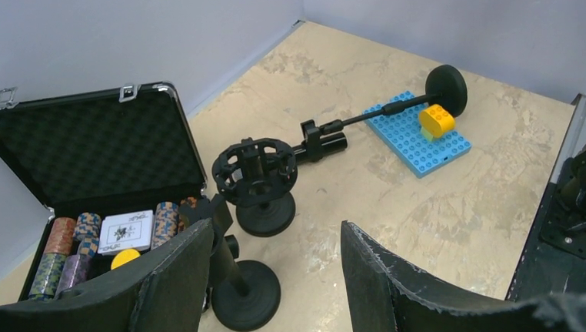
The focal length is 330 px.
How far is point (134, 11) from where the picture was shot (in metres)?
0.609

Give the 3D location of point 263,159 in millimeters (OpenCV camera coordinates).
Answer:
(-39, -9, 436)

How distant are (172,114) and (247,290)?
295 mm

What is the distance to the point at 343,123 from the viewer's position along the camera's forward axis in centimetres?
65.7

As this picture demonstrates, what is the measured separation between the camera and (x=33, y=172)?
0.559 meters

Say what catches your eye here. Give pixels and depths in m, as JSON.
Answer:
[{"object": "shock mount", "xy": [255, 169], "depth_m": 0.437}]

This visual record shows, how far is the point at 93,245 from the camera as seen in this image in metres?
0.563

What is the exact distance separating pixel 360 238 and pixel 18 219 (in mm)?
710

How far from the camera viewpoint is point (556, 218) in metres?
0.542

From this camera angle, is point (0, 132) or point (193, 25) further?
point (193, 25)

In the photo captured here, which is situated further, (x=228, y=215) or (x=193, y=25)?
(x=193, y=25)

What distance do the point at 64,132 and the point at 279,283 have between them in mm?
414

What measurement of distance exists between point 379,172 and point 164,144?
1.301 feet

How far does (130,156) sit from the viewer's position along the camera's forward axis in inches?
22.13

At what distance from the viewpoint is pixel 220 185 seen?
407 millimetres

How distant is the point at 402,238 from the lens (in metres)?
0.559

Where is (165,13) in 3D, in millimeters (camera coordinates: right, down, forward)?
(-253, -302, 660)

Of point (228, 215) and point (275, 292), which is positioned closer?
point (228, 215)
